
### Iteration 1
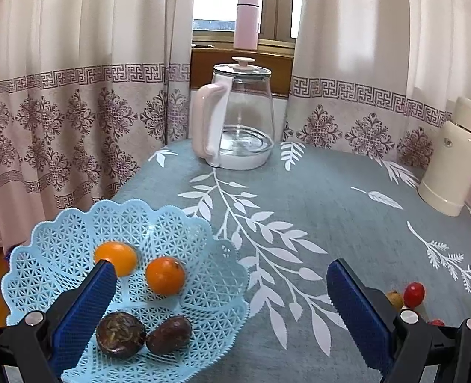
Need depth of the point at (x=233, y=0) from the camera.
68 centimeters.


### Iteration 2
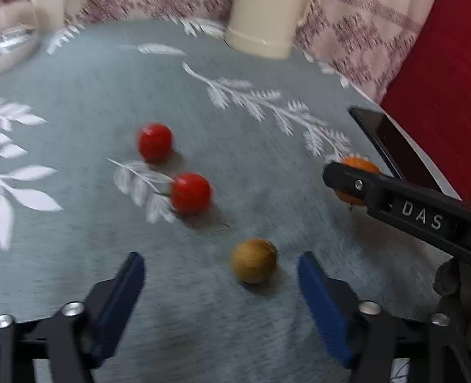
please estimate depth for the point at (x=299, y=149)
25 centimeters.

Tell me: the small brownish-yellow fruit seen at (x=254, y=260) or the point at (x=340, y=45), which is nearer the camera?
The small brownish-yellow fruit seen at (x=254, y=260).

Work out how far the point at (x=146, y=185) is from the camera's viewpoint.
18 centimeters.

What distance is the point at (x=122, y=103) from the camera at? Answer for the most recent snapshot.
24 centimeters.

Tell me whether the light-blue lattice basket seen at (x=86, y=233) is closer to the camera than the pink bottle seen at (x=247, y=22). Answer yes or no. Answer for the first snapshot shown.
Yes.


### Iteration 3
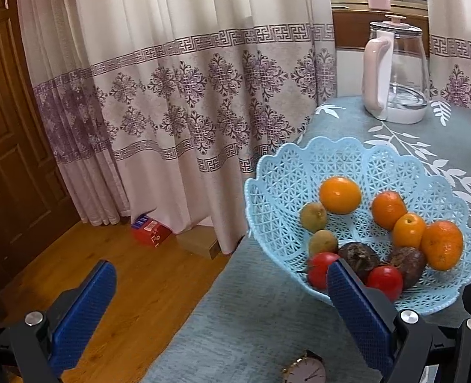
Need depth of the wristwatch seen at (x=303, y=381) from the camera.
13 centimeters.

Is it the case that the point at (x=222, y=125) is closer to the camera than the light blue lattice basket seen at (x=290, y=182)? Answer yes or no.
No.

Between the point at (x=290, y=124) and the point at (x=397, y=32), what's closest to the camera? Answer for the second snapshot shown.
The point at (x=290, y=124).

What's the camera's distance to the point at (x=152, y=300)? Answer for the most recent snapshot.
101 centimeters.

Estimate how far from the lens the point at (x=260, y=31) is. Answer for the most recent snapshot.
61 centimeters.

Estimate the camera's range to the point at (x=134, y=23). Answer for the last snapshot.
73 centimeters.

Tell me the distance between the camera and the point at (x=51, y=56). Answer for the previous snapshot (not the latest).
31 centimeters.

